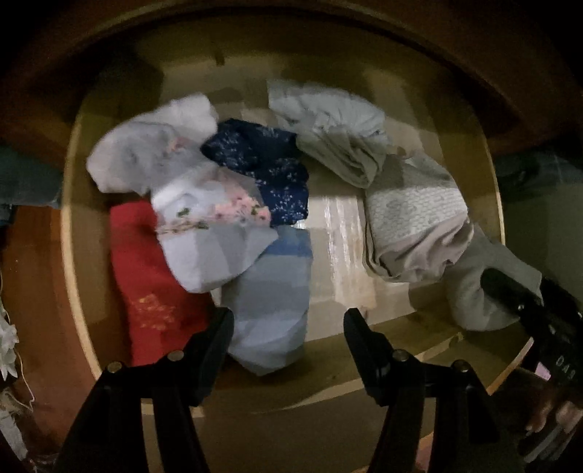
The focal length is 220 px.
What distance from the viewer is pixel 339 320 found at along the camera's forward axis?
0.197 meters

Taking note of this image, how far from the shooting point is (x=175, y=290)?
0.423 ft

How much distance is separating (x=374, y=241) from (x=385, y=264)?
0.95 inches

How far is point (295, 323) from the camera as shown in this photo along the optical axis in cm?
14.5

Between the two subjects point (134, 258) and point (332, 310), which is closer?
point (134, 258)

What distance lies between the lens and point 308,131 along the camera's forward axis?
16.1 centimetres

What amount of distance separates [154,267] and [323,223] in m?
0.139

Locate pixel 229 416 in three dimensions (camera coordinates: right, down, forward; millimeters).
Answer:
(-37, 103, 109)

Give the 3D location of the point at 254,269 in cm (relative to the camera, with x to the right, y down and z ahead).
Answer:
(-2.2, 1.1, 14.3)

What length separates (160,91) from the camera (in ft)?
0.508

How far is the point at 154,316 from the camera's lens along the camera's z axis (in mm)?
124

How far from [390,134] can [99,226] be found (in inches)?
11.23

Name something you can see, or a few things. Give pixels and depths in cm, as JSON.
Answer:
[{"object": "light blue roll", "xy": [269, 291], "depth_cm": 14.4}]

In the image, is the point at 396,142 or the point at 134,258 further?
the point at 396,142

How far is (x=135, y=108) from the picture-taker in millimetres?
144

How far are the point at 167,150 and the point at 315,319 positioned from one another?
177 mm

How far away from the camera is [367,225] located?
19.8 cm

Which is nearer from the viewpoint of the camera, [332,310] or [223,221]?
[223,221]
